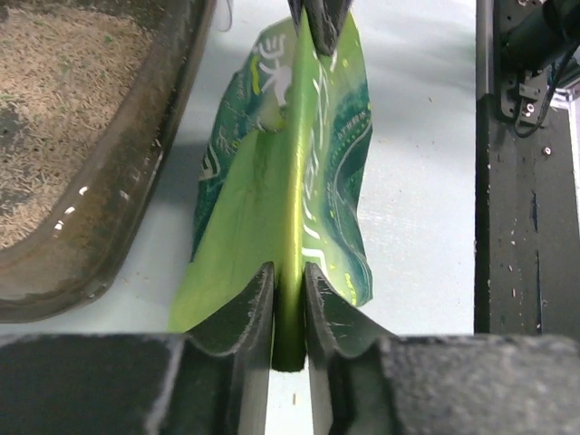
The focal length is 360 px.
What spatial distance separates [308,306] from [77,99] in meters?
0.323

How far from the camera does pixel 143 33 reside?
0.353 metres

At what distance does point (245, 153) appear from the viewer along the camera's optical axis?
200 millimetres

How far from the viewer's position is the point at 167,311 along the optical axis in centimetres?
30.2

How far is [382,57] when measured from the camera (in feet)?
1.366

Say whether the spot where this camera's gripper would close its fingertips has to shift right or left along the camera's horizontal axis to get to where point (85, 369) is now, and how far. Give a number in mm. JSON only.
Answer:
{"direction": "left", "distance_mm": 17}

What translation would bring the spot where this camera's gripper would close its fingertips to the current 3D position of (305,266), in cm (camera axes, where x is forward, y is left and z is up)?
(-1.2, -0.7, 0.0)

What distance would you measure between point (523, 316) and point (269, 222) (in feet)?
1.135

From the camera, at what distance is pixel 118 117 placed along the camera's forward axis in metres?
0.238

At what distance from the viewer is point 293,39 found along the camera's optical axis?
208 mm

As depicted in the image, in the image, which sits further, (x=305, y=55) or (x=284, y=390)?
(x=284, y=390)

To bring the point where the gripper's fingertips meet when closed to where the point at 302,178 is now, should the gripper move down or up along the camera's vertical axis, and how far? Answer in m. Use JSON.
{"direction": "up", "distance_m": 0.035}

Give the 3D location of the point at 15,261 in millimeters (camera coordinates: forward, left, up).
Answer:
(189, 150, -22)

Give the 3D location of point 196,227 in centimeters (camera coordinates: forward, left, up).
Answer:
(26.8, 7.3, -0.5)

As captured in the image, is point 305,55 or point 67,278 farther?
point 67,278

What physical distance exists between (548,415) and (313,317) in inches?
2.51

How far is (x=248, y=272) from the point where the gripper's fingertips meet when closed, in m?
0.023

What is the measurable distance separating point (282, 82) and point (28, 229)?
24.4 centimetres

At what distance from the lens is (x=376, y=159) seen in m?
0.381

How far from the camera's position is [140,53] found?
0.340 metres

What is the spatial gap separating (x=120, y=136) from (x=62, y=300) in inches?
4.53

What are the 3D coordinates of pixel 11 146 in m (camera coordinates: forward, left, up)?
(0.303, 0.243, 0.064)

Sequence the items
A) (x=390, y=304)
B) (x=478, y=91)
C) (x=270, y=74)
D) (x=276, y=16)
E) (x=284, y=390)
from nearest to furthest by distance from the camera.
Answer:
(x=270, y=74) → (x=284, y=390) → (x=390, y=304) → (x=276, y=16) → (x=478, y=91)

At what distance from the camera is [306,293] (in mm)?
118

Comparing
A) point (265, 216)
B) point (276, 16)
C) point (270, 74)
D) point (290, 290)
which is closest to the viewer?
point (290, 290)

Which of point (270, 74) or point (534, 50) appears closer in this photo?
point (270, 74)

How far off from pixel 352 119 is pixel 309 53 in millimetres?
67
